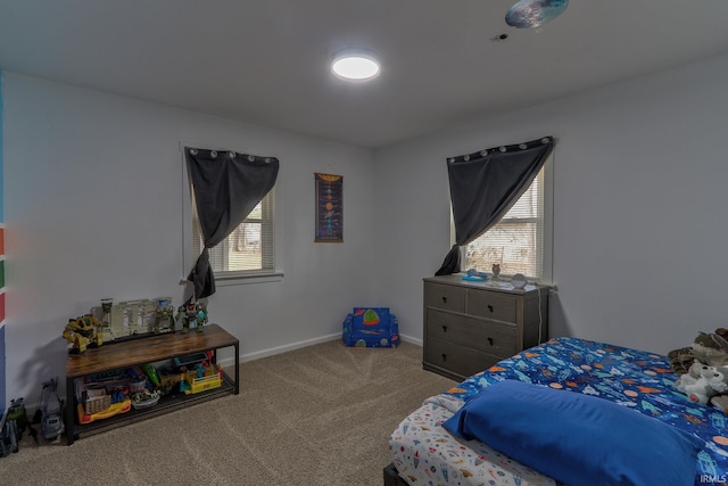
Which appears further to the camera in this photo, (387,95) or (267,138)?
(267,138)

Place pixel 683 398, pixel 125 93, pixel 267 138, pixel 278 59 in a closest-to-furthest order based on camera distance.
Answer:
pixel 683 398 < pixel 278 59 < pixel 125 93 < pixel 267 138

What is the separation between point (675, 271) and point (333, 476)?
2.62 m

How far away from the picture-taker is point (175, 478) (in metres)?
1.86

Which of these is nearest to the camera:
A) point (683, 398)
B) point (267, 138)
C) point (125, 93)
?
point (683, 398)

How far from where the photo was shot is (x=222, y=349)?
3.39m

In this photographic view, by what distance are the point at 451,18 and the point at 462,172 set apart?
188cm

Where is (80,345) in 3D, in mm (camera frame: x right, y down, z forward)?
(-2046, 738, 2467)

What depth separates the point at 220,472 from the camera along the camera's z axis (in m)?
1.91

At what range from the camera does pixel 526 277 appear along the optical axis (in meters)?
3.19

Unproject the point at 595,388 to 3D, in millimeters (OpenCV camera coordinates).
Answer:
(1192, 750, 1762)

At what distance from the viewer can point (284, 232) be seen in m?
3.84

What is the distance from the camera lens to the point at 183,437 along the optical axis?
224cm

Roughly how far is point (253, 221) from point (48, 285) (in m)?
1.70

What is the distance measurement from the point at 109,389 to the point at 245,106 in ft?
8.18

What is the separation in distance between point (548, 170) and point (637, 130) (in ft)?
2.13

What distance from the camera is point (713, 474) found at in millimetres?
1101

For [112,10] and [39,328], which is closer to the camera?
[112,10]

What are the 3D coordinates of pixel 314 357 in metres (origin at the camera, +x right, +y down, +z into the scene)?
(-0.52, 1.22, 3.62)

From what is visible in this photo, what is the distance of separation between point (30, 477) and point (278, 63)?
2.81m

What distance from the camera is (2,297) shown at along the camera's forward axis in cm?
237

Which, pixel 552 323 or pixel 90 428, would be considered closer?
pixel 90 428

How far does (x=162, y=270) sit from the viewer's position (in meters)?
3.06
